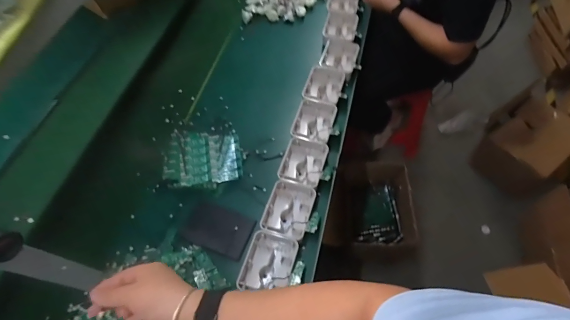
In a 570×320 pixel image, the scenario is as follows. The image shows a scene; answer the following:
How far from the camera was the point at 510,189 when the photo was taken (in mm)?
1349

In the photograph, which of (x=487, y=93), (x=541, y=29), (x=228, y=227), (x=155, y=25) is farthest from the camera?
(x=541, y=29)

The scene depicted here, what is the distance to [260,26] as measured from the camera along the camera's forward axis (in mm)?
1064

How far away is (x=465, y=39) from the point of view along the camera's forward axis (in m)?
0.824

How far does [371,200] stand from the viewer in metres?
1.301

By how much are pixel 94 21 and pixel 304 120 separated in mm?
798

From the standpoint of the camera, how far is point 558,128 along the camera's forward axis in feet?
4.342

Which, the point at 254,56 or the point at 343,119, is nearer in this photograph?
the point at 343,119

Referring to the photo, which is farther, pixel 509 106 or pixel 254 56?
pixel 509 106

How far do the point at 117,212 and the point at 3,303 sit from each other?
305 mm

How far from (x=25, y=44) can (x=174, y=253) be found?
44.3 centimetres

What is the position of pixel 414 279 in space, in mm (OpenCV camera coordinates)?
(500, 463, 1213)

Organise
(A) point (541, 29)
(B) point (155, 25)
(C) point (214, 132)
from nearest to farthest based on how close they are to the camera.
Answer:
(C) point (214, 132) → (B) point (155, 25) → (A) point (541, 29)

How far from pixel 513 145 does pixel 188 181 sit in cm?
133.4

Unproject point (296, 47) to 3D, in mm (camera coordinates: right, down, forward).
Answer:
(43, -400, 1142)

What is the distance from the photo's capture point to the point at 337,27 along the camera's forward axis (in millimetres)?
1003

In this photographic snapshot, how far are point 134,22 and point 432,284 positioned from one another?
149.4 centimetres

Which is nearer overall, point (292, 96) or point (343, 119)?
point (343, 119)

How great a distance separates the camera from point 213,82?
97.0 centimetres

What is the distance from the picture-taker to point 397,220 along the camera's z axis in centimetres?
126.0

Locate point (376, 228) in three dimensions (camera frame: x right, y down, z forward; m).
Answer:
(0.359, 0.269, 1.235)

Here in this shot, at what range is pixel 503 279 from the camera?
148.8 cm

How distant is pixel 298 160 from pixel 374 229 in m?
0.614
